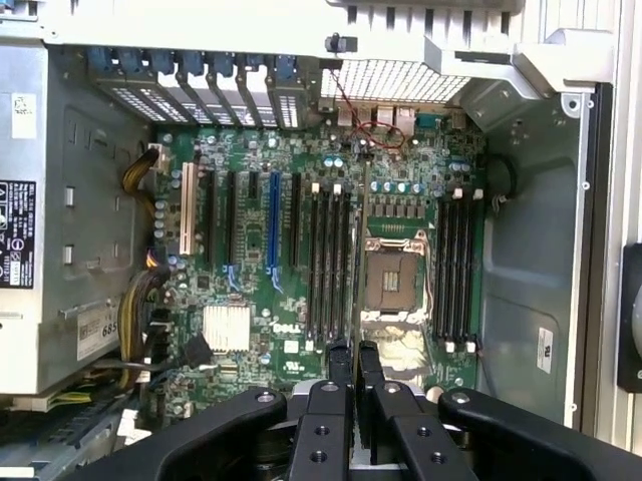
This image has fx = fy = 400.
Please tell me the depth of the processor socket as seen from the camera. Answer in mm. 388 millimetres.
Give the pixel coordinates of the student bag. Not in view.
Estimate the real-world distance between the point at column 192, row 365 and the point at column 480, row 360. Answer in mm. 271 millimetres.
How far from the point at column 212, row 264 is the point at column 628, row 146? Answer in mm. 447 millimetres.
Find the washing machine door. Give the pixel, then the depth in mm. Washing machine door not found.
